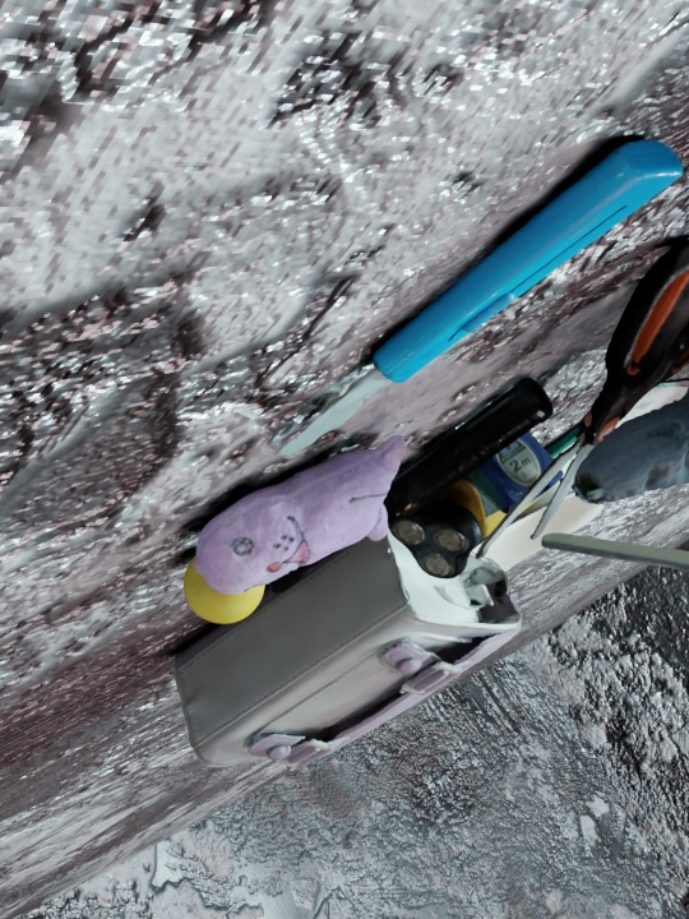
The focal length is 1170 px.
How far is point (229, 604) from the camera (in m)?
0.57
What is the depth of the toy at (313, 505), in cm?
56.4
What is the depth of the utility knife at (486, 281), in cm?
46.0
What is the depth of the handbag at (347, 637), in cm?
78.9
